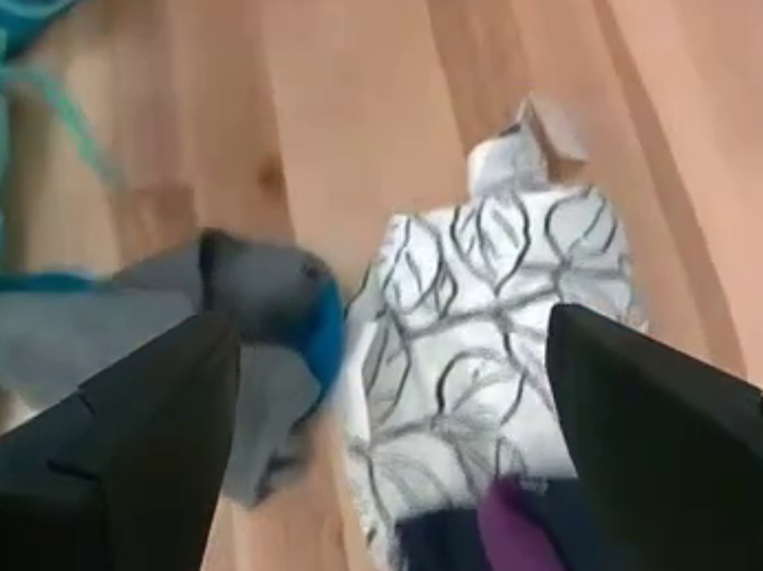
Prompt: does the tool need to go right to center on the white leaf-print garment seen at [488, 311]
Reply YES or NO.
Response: YES

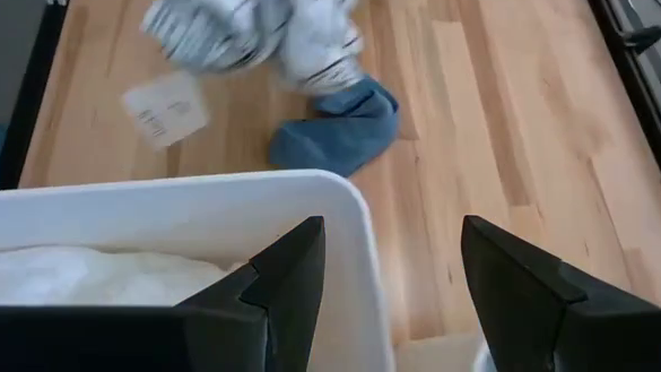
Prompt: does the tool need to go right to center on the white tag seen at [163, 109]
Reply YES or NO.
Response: NO

